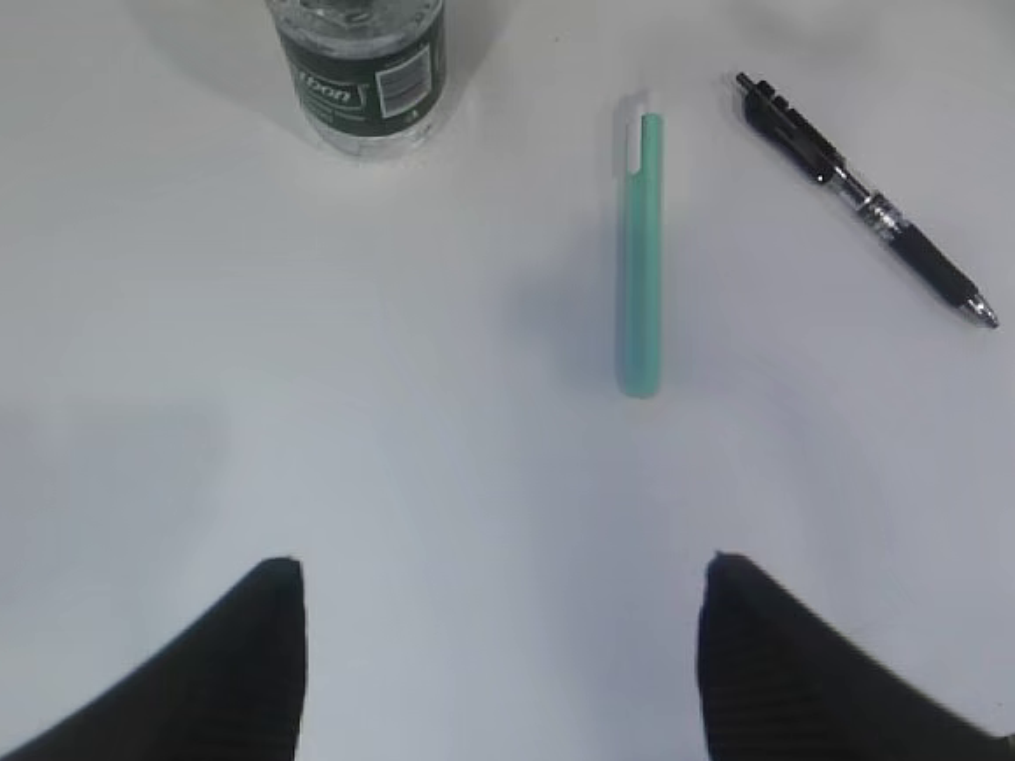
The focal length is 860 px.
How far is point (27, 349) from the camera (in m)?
0.339
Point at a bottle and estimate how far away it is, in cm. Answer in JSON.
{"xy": [367, 60], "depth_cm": 28.1}
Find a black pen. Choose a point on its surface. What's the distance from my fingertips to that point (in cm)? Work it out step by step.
Where the fingertips would meet: at (503, 620), depth ~ 12.0 cm
Black pen: at (768, 113), depth ~ 36.2 cm
Ahead = object depth - fingertip depth = 36.2 - 12.0 = 24.2 cm
Right of the fingertips ~ 11.5 cm
Down from the fingertips ~ -14.8 cm
Distance = sqrt(ahead**2 + right**2 + down**2) = sqrt(24.2**2 + 11.5**2 + (-14.8)**2) = 30.6 cm
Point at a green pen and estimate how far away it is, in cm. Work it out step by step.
Pixel: (644, 272)
Edges: (640, 397), (644, 99)
Size in pixels = sqrt((644 - 640)**2 + (397 - 99)**2) = 298 px
Real size ~ 12.9 cm
Depth = focal length * real size / size in pixels = 860 * 12.9 / 298 = 37.2 cm
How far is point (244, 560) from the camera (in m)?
0.328
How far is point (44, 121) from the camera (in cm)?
35.6
